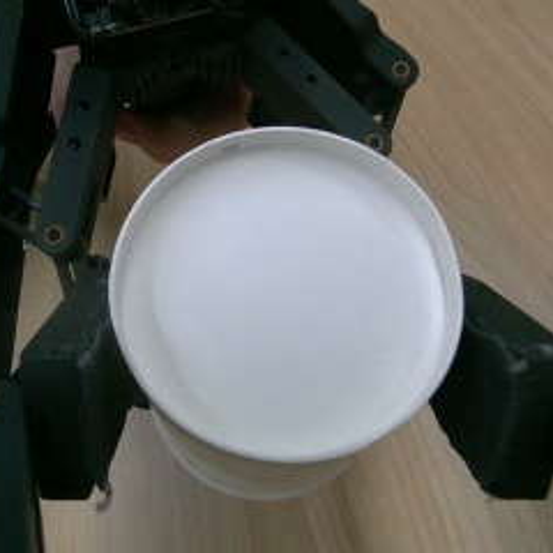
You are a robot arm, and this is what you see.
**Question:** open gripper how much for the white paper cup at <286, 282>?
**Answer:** 5.4 centimeters

